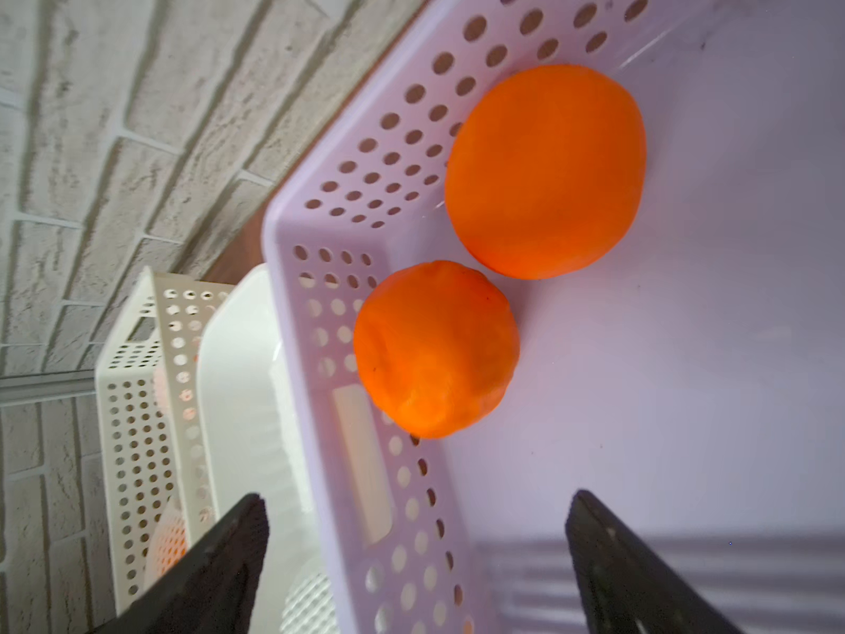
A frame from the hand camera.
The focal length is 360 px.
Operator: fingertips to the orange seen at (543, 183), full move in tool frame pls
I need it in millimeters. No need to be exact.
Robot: Right: 42 mm, then up: 70 mm, then forward: 66 mm.
